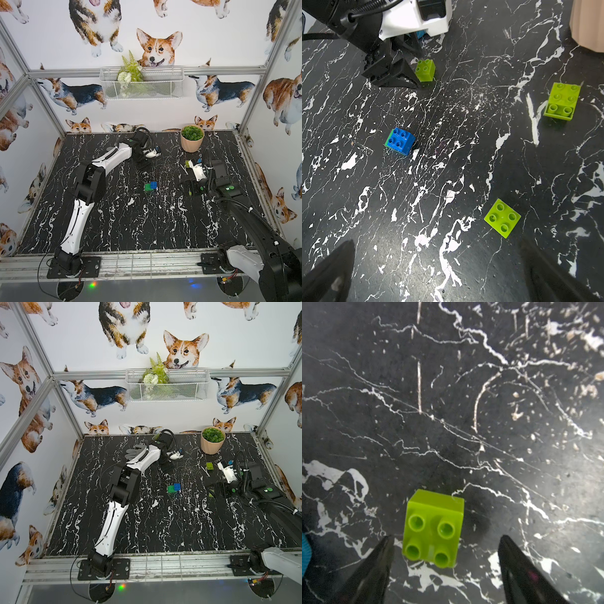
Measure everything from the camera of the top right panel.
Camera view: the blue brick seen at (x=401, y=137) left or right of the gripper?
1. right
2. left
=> 2
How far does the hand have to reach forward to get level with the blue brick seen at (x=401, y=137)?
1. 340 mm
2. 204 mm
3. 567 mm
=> 2
